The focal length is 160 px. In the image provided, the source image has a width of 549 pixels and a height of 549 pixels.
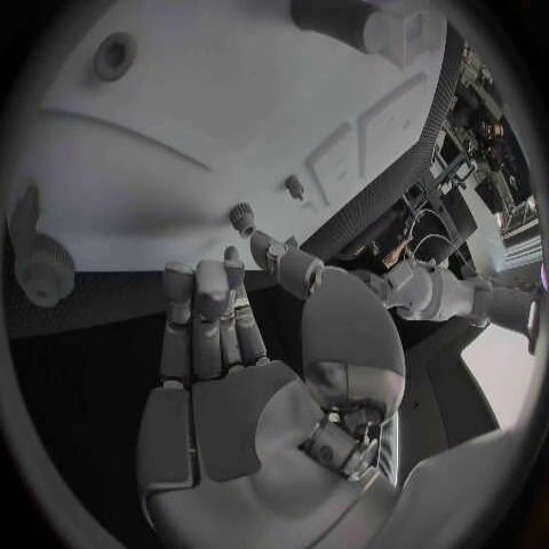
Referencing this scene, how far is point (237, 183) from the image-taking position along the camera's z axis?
11.3 cm

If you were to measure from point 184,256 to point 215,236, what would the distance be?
0.04 metres

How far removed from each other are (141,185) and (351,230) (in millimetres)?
532

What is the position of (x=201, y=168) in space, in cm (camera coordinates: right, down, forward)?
(-4.5, -5.6, 8.6)

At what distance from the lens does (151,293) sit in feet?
0.55

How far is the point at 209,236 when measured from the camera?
146mm

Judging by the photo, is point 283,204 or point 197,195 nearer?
point 197,195

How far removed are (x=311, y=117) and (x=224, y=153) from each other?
69mm

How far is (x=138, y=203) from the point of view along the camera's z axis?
75mm

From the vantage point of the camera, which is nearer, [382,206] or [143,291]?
[143,291]

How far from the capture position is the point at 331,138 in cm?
11.2

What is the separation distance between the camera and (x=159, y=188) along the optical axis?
0.257 feet

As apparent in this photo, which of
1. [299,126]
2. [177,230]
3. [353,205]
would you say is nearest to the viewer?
[299,126]

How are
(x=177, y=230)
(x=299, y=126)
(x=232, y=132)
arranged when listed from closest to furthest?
1. (x=232, y=132)
2. (x=299, y=126)
3. (x=177, y=230)

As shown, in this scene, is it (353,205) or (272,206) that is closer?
(272,206)

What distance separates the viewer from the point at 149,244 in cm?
10.7

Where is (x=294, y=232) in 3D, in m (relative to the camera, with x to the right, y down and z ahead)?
(0.040, -0.054, 0.244)

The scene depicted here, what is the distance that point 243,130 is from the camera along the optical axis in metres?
0.07

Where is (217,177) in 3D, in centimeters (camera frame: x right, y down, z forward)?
(-3.8, -5.6, 9.9)

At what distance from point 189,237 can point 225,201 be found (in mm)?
44

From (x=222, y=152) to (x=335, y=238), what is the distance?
1.389 feet

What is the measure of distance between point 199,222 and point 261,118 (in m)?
0.09

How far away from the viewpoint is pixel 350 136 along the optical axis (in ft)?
0.37
